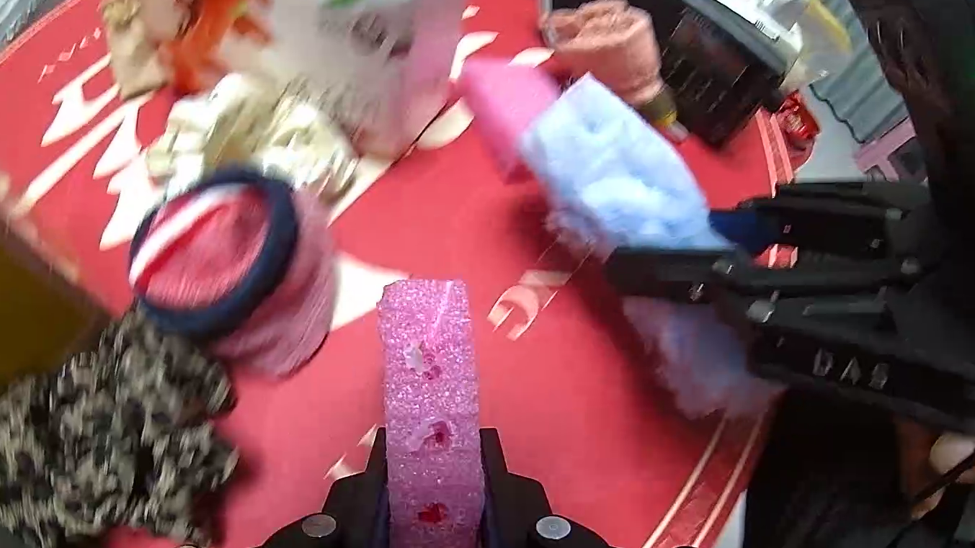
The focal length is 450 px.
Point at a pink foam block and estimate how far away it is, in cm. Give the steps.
Pixel: (431, 391)
Endpoints: (386, 439), (479, 435)
Size in the image = √((479 - 386)² + (439 - 435)²) = 93 px
Actual size ≈ 1.9 cm
Distance = focal length × actual size / size in the image = 450 × 1.9 / 93 = 9.2 cm
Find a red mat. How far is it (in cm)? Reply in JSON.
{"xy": [492, 240], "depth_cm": 19.7}
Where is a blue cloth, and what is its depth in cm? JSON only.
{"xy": [615, 175], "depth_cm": 14.2}
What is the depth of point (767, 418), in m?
0.189
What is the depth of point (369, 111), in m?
0.179
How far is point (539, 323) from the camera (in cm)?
18.6
